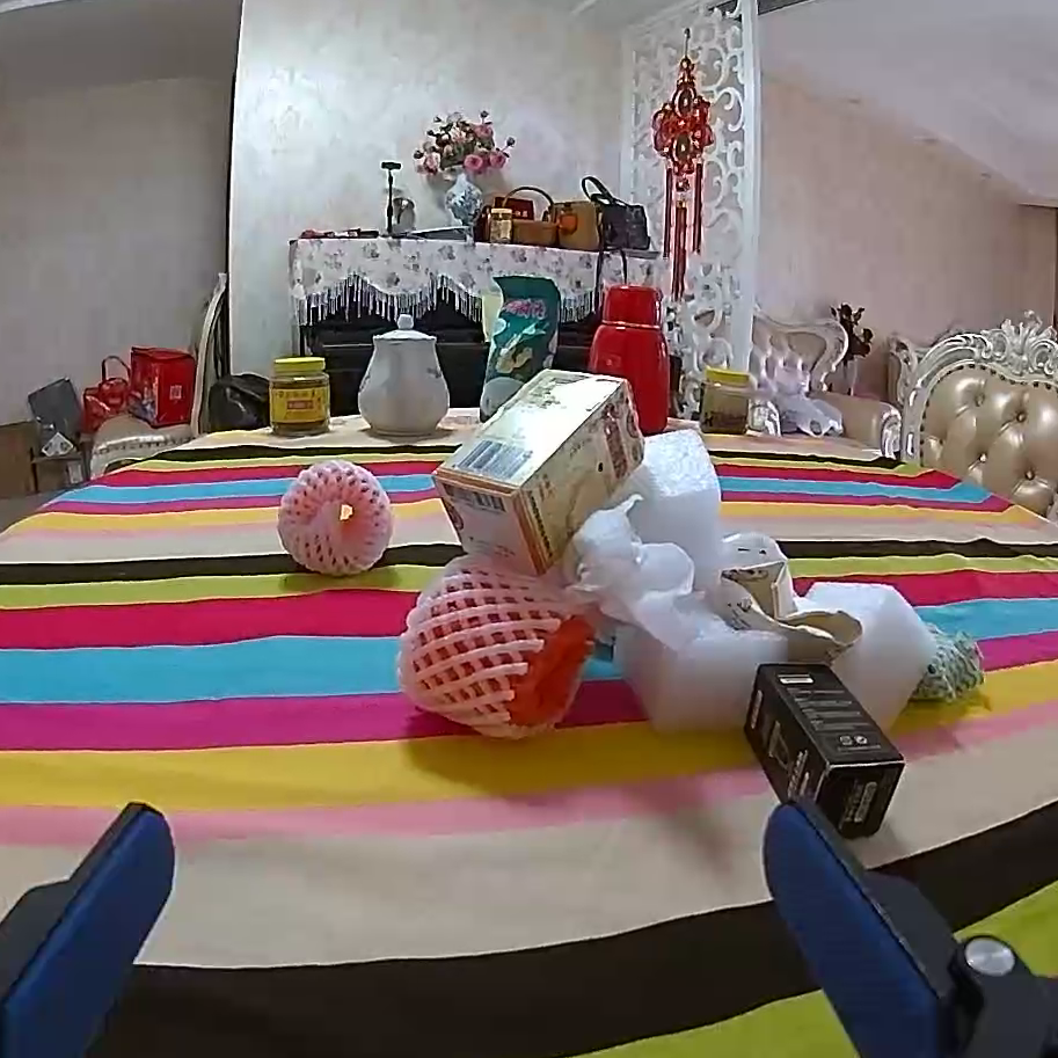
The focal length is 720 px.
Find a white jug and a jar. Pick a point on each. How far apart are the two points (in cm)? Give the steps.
White jug: at (405, 399), depth ≈ 93.0 cm
Jar: at (301, 388), depth ≈ 95.1 cm
Offset in the image plane ≈ 15.1 cm
Depth offset = 95.1 - 93.0 = 2.1 cm
Distance = √(offset in the image plane² + depth offset²) = √(15.1² + 2.1²) = 15.2 cm
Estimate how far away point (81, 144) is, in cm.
287.6
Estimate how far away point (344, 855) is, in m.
0.247
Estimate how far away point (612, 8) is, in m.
2.354
